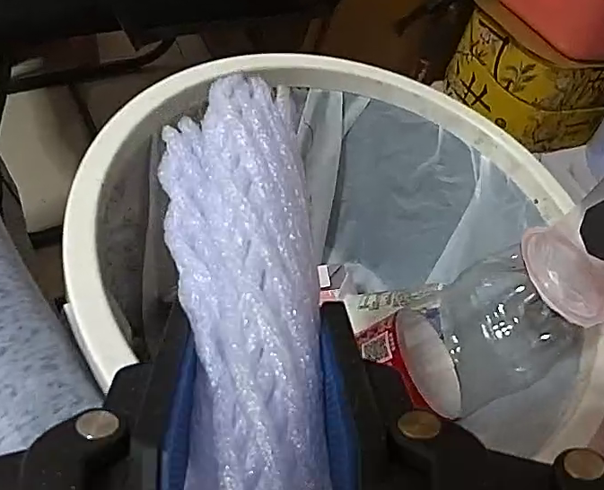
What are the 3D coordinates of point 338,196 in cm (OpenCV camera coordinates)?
(2.4, -3.0, 35.2)

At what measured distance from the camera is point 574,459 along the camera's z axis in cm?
7.4

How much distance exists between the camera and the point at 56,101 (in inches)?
37.04

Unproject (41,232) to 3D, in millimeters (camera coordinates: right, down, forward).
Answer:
(-392, -11, 771)

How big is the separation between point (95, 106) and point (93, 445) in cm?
99.1

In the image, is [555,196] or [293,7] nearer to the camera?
[555,196]

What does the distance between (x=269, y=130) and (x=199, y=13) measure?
1.580 ft

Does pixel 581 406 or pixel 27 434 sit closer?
pixel 27 434

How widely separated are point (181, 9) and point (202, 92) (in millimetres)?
335

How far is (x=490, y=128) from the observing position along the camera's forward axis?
29.2 centimetres

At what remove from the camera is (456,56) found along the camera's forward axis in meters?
0.795

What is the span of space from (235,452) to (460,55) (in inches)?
31.59

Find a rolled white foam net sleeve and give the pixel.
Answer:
(241,277)

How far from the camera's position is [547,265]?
185mm

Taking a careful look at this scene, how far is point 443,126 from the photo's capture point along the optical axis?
0.301 meters

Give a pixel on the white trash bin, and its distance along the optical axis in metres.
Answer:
(93, 188), 0.196 metres

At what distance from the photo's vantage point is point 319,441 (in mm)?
99

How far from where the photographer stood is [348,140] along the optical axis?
32.1cm
